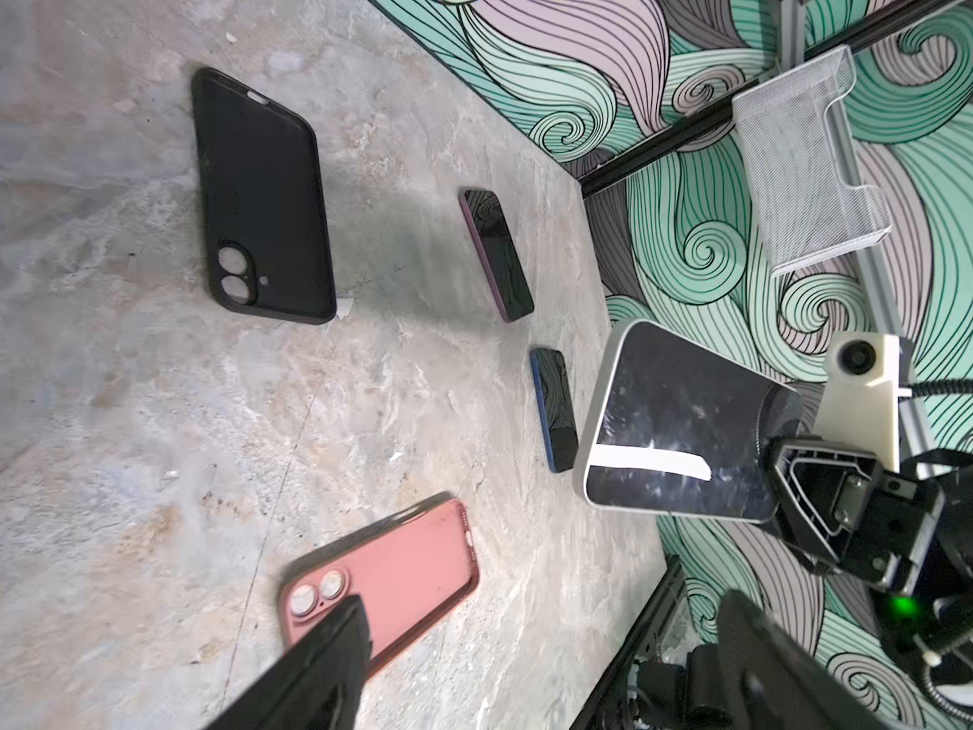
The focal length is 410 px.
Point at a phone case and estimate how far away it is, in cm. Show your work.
Position in the image: (267, 247)
Endpoints: (252, 91), (275, 317)
Span in the image = √((275 − 252)² + (317 − 91)²) = 227 px
Actual span ≈ 15.2 cm
Distance = focal length × actual span / span in the image = 410 × 15.2 / 227 = 27.5 cm
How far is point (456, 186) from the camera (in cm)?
46.3
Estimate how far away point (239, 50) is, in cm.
28.4
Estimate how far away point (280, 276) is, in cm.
27.0
